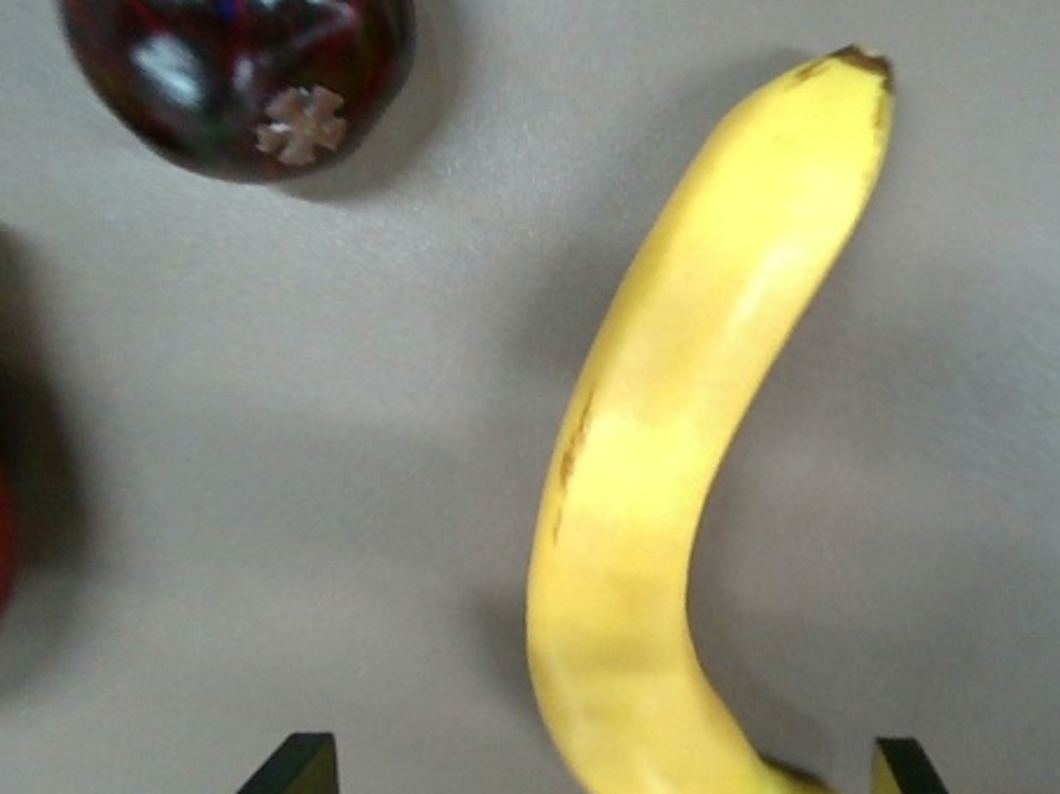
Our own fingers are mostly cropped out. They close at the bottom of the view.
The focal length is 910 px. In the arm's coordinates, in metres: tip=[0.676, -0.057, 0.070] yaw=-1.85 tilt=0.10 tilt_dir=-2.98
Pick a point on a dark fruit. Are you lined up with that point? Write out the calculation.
Dark fruit: pixel (236, 3)
Spot straight below the gripper: (607, 700)
Offset right in the image ≈ -0.058 m
Offset up in the image ≈ 0.138 m
Image right, in the arm's axes = (cos(yaw), sin(yaw)) = (cos(-1.85), sin(-1.85)) = (-0.276, -0.961)
Image up, in the arm's axes = (-sin(yaw), cos(yaw)) = (0.961, -0.276)
Move = offset right · image right + offset up · image up = -0.058 · (-0.276, -0.961) + 0.138 · (0.961, -0.276) = (0.149, 0.018) m
Target = tip + move = (0.676, -0.057) + (0.149, 0.018) = (0.825, -0.039) m
Distance to move = √(0.149² + 0.018²) = 0.150 m
Lined up (within 0.02 m)? 0.150 ≥ 0.02, so no
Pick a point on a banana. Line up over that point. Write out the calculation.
Banana: pixel (750, 234)
Spot straight below the gripper: (607, 700)
Offset right in the image ≈ 0.031 m
Offset up in the image ≈ 0.098 m
Image right, in the arm's axes = (cos(yaw), sin(yaw)) = (cos(-1.85), sin(-1.85)) = (-0.276, -0.961)
Image up, in the arm's axes = (-sin(yaw), cos(yaw)) = (0.961, -0.276)
Move = offset right · image right + offset up · image up = 0.031 · (-0.276, -0.961) + 0.098 · (0.961, -0.276) = (0.086, -0.057) m
Target = tip + move = (0.676, -0.057) + (0.086, -0.057) = (0.762, -0.114) m
Distance to move = √(0.086² + (-0.057)²) = 0.103 m
Lined up before moving (within 0.02 m)? 0.103 ≥ 0.02, so no
